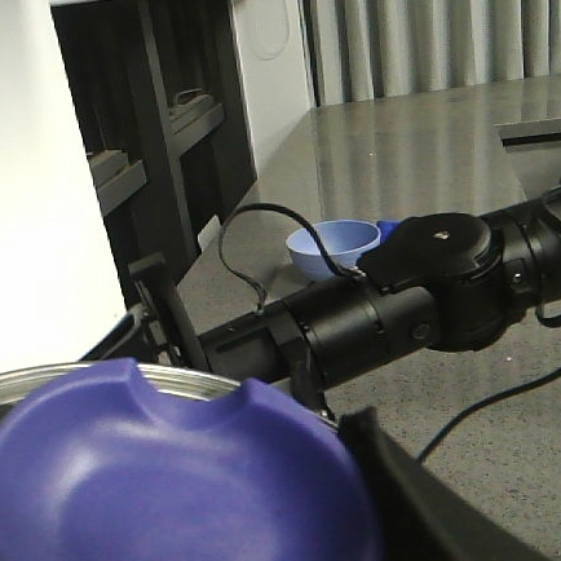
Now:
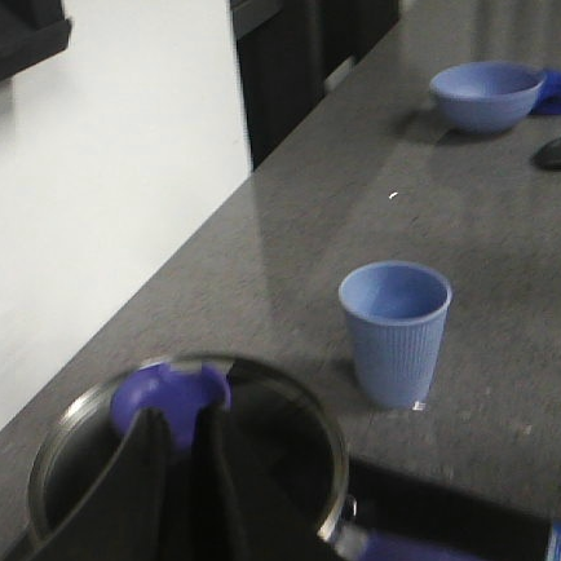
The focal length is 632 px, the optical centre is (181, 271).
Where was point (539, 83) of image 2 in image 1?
[378, 236]
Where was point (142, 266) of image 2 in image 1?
hidden
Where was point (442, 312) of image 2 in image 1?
hidden
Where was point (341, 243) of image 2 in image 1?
hidden
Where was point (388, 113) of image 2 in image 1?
[256, 270]
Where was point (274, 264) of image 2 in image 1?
hidden
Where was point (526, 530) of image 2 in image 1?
out of view
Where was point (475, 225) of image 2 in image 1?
hidden
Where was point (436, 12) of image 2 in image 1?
[283, 175]
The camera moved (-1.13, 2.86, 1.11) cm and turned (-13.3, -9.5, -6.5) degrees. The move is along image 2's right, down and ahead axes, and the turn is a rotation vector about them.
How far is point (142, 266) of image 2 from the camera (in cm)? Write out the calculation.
Same point in image 1: hidden, so can't triangulate
Estimated depth ≈ 73.8 cm
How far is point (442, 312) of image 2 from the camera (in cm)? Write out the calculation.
Same point in image 1: hidden, so can't triangulate
Estimated depth ≈ 46.5 cm
